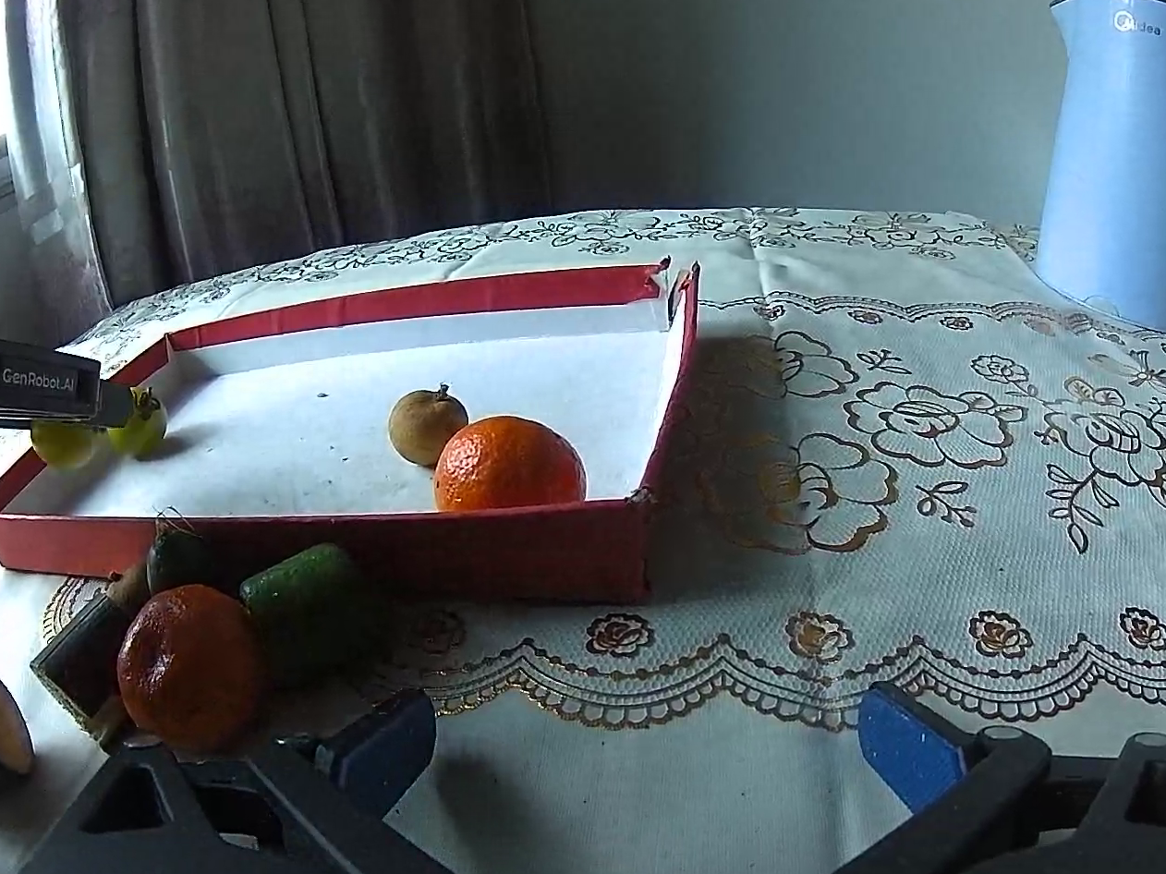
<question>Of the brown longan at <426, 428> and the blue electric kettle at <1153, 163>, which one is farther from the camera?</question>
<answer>the blue electric kettle</answer>
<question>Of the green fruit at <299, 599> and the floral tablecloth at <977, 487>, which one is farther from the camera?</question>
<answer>the floral tablecloth</answer>
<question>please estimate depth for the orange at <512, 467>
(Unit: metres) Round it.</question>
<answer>0.18 metres</answer>
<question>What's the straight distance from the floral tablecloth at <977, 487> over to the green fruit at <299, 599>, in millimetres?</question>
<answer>213 millimetres</answer>
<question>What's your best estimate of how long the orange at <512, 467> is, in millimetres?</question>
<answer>40 millimetres</answer>
